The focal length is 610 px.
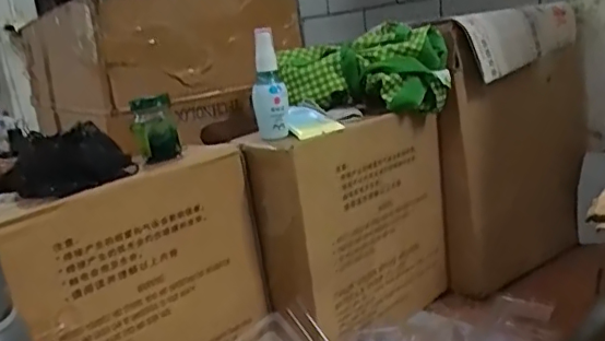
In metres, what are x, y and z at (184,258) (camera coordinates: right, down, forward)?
(-0.121, 0.090, 0.622)

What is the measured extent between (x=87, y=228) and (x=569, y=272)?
0.720m

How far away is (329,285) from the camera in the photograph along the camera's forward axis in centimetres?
69.4

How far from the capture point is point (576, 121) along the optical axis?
3.207 feet

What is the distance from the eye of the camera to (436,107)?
0.771m

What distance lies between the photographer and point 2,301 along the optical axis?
1.539 feet

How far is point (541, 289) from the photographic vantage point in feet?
2.931

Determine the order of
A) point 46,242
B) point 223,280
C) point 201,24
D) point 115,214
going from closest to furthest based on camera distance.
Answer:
point 46,242 → point 115,214 → point 223,280 → point 201,24

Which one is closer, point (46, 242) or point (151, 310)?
point (46, 242)

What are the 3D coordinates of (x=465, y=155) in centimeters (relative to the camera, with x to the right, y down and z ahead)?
(22.2, -2.0, 82.8)

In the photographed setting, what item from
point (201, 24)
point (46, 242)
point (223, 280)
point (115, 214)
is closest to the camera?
point (46, 242)

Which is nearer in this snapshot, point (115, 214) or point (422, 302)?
point (115, 214)

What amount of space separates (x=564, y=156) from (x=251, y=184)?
0.525 m

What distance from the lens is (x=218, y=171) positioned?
25.91 inches

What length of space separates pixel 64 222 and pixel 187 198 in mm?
131

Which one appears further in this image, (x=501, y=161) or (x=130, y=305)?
(x=501, y=161)

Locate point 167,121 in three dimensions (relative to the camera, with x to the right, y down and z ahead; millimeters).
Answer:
(-142, -51, 645)

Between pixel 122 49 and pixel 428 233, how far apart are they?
0.482 metres

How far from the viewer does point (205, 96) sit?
88.2 centimetres

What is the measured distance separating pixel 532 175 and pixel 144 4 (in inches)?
23.41

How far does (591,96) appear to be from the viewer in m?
1.047

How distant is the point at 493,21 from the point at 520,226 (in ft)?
0.963

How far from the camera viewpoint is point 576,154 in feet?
3.169
